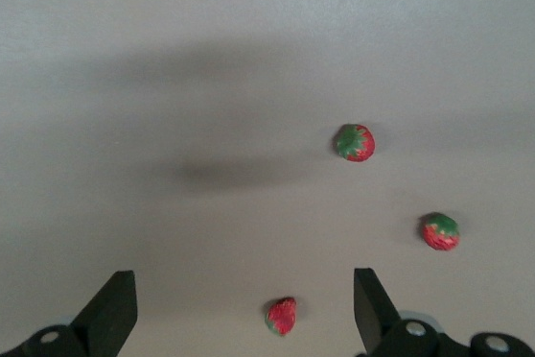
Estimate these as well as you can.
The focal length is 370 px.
Hey, is the hand aimed at the strawberry at pixel (356, 144) to within about 4 centimetres?
Answer: No
What's the approach distance from the fingertips to the strawberry at pixel (356, 144)? A rough figure will do. Say it as you would aloud.
Answer: Sixteen centimetres
